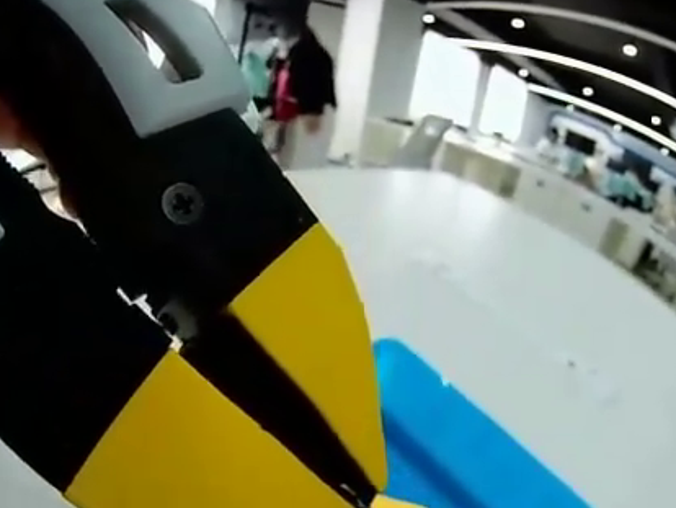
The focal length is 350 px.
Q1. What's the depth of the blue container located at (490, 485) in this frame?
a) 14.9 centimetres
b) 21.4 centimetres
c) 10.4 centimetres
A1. a

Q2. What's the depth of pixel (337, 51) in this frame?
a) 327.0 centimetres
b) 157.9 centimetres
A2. a

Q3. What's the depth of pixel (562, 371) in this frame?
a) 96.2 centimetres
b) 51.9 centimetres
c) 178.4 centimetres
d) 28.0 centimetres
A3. d

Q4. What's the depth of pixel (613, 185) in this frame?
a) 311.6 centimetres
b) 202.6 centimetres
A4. a

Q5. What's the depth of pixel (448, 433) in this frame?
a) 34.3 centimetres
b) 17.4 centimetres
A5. b

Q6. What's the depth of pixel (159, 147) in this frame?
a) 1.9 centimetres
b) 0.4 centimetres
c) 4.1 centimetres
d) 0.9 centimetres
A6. c

